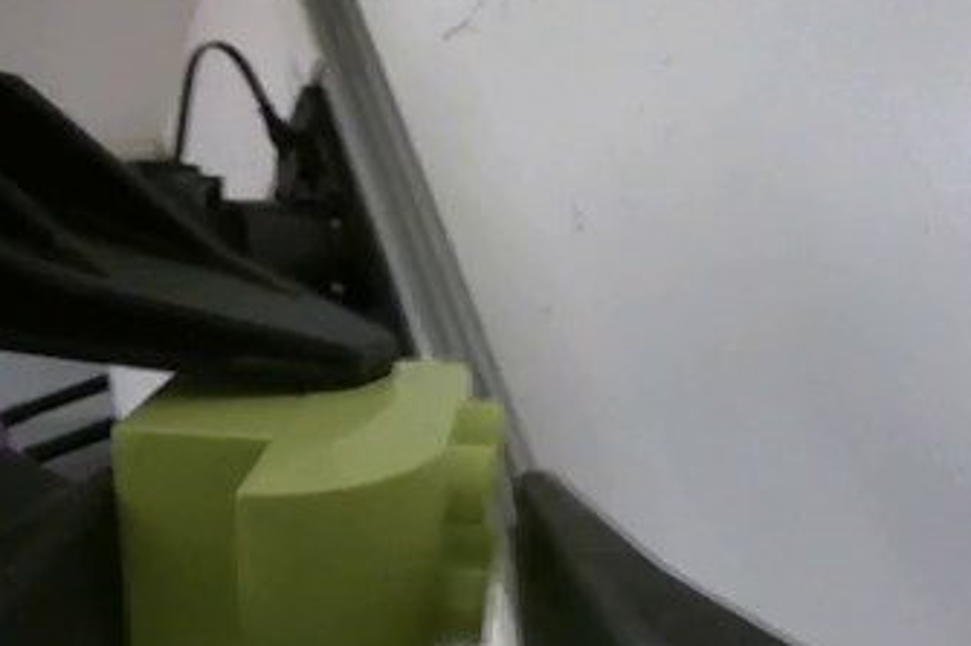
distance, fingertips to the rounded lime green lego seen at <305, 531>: 3.4 cm.
